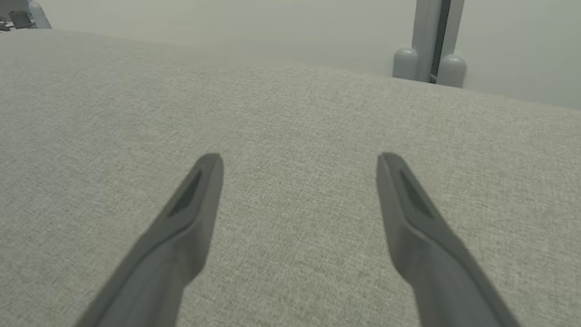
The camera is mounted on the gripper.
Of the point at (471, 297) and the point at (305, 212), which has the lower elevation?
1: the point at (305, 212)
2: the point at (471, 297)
1

